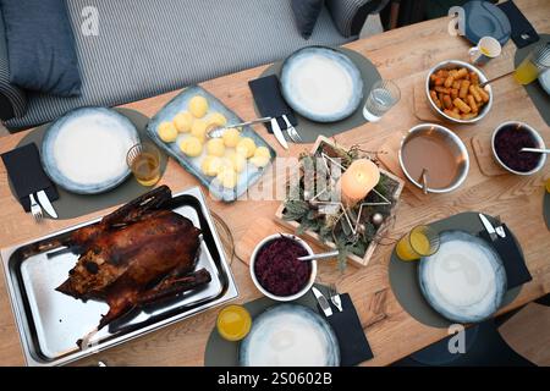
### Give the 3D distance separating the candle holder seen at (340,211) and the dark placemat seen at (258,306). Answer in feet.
Approx. 1.1 ft.

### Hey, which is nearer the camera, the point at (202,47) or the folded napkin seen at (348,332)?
The folded napkin seen at (348,332).

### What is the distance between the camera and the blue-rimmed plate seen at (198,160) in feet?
Approx. 6.5 ft.

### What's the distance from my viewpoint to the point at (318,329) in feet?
Approx. 6.1 ft.

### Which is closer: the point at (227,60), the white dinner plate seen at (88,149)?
The white dinner plate seen at (88,149).

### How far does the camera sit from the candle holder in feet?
Approx. 6.2 ft.

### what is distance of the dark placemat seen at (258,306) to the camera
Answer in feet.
Approx. 6.2 ft.

